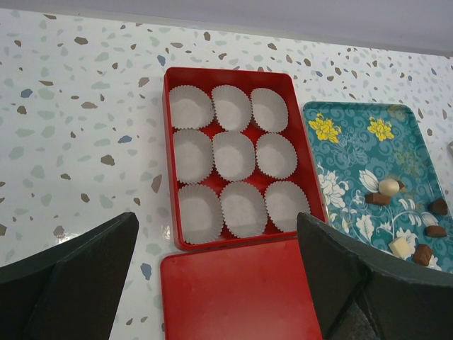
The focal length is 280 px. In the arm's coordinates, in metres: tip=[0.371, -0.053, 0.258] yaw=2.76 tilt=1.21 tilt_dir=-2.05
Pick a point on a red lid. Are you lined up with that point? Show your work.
Red lid: at (241, 293)
Spot straight below the gripper: (176, 252)
Error right in the picture ~ 0.091 m
Error up in the picture ~ -0.053 m
Picture right, in the arm's axes = (cos(yaw), sin(yaw)) = (cos(2.76), sin(2.76)) = (-0.928, 0.372)
Picture up, in the arm's axes = (-sin(yaw), cos(yaw)) = (-0.372, -0.928)
Move = error right * picture right + error up * picture up = 0.091 * (-0.928, 0.372) + (-0.053) * (-0.372, -0.928) = (-0.065, 0.083) m
Goal = tip + move = (0.371, -0.053) + (-0.065, 0.083) = (0.306, 0.030) m
Length of the move = sqrt((-0.065)**2 + 0.083**2) = 0.105 m
Lined up (within 0.02 m)? 0.105 >= 0.02, so no
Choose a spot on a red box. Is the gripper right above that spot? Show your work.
Red box: at (203, 78)
Spot straight below the gripper: (176, 252)
Error right in the picture ~ 0.020 m
Error up in the picture ~ 0.253 m
Picture right, in the arm's axes = (cos(yaw), sin(yaw)) = (cos(2.76), sin(2.76)) = (-0.928, 0.372)
Picture up, in the arm's axes = (-sin(yaw), cos(yaw)) = (-0.372, -0.928)
Move = error right * picture right + error up * picture up = 0.020 * (-0.928, 0.372) + 0.253 * (-0.372, -0.928) = (-0.113, -0.227) m
Goal = tip + move = (0.371, -0.053) + (-0.113, -0.227) = (0.258, -0.280) m
Length of the move = sqrt((-0.113)**2 + (-0.227)**2) = 0.254 m
Lined up (within 0.02 m)? 0.254 >= 0.02, so no
